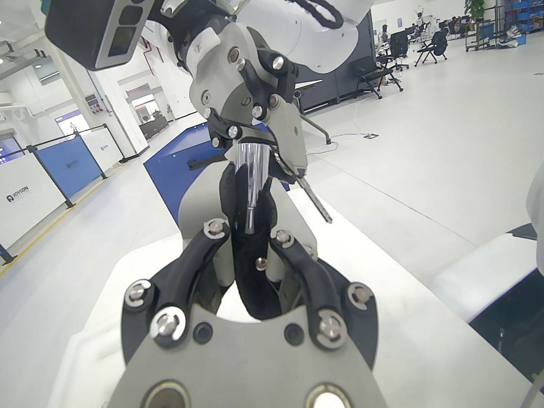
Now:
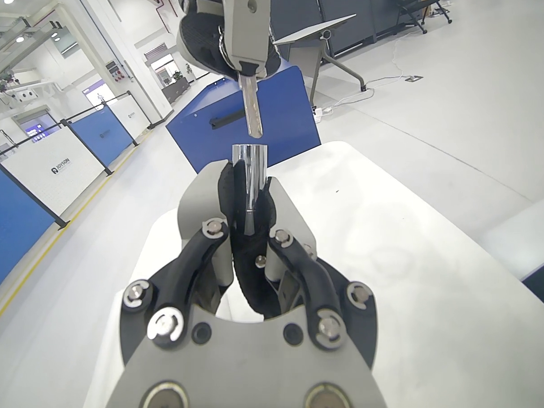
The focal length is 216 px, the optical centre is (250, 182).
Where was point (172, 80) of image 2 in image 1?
[151, 118]
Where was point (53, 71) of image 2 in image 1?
[28, 96]
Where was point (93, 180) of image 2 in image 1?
[50, 211]
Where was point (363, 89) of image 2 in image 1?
[328, 142]
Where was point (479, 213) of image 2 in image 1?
[432, 258]
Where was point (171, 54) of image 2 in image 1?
[154, 94]
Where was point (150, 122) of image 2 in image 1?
[123, 156]
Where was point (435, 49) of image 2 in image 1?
[388, 112]
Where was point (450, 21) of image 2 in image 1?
[401, 89]
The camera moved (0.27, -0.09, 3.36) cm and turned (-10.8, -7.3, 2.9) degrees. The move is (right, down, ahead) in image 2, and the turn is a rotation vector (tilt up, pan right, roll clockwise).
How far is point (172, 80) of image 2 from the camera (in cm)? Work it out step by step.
Same point in image 1: (151, 118)
Lens distortion: small
Without the rotation = (151, 118) rotated by (10.8, 7.3, -2.9) degrees = (173, 80)
Shift in x = 173 - 172 = 1 px, too small to triangulate
Depth ~ 682.4 cm
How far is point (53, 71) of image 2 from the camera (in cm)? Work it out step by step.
Same point in image 1: (28, 96)
Lens distortion: too large to triangulate
Depth ~ 488.6 cm
